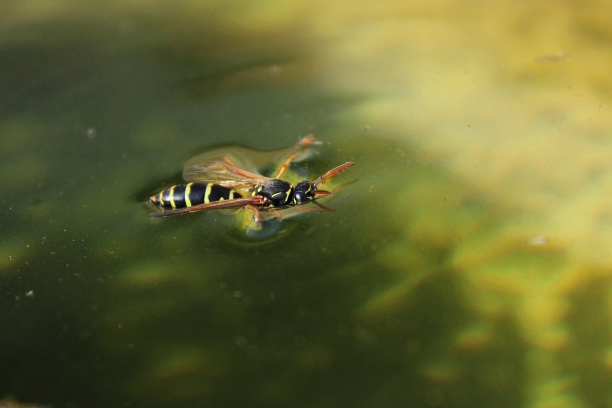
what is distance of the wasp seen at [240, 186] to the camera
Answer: About 8.7 centimetres from the camera.
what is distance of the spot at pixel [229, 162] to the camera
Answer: About 8.5 centimetres from the camera.
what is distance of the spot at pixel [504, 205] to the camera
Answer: About 7.5 centimetres from the camera.
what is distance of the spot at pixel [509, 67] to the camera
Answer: About 8.6 centimetres from the camera.
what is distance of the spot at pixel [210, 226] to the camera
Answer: About 7.7 centimetres from the camera.
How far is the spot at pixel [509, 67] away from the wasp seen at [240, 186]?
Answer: They're about 2.7 centimetres apart.
